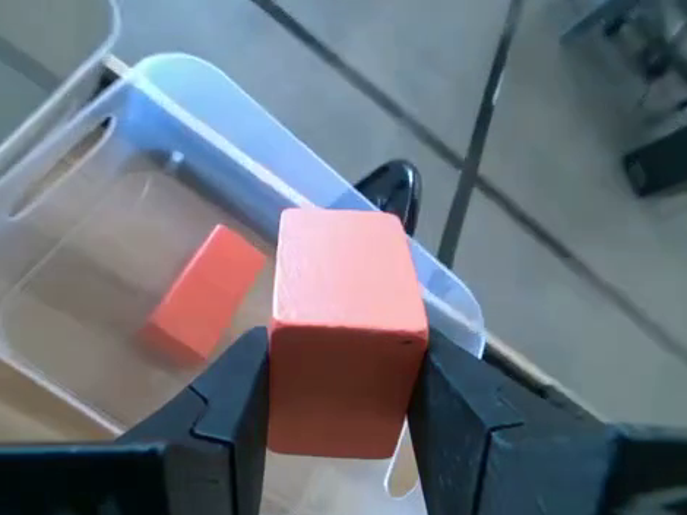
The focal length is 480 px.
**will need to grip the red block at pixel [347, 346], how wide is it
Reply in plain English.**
I'd estimate 3 cm.

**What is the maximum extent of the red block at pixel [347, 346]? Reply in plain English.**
Around 6 cm, longest side.

